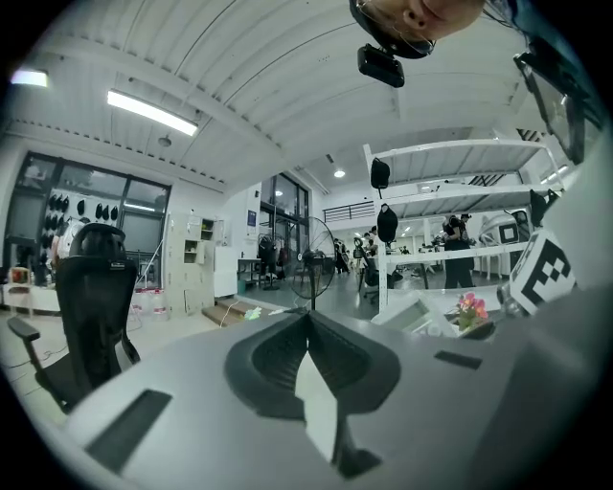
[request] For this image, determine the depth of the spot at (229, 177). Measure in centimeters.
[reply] The spot at (229, 177) sits about 290.1 centimeters away.
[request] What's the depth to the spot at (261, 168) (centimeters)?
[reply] 253.2 centimeters or so.
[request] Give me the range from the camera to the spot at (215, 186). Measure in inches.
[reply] The camera is 115.0 inches from the spot at (215, 186).
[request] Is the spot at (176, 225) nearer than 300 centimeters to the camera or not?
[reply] yep
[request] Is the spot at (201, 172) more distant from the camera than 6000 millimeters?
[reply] nope
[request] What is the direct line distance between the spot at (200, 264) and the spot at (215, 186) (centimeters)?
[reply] Roughly 184.3 centimeters.
